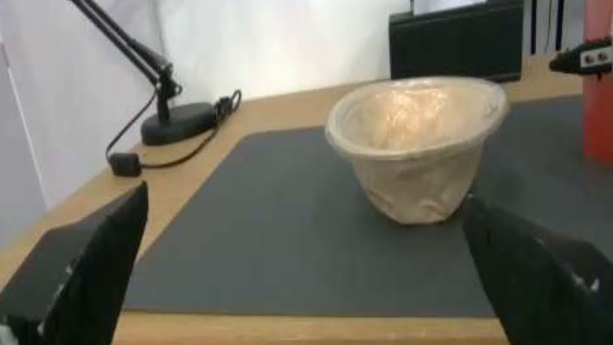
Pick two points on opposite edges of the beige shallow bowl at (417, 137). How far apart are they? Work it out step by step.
True size ≈ 13.5 cm
Edges: (341, 99), (477, 167)
Size in the image = sqrt((477 - 341)^2 + (167 - 99)^2) = 152 px
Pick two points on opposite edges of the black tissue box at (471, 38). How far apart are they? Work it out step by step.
True size ≈ 19.6 cm
Edges: (389, 38), (521, 38)
Size in the image = 521 - 389 = 132 px
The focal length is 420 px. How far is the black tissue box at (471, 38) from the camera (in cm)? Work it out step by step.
Distance from the camera = focal length * true size / size in the image = 420 * 19.6 / 132 = 62.4 cm
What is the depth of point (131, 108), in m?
0.98
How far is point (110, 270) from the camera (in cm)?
10.4
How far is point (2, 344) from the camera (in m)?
0.07
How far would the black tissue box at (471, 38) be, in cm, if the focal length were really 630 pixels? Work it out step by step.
Distance from the camera = focal length * true size / size in the image = 630 * 19.6 / 132 = 93.5 cm
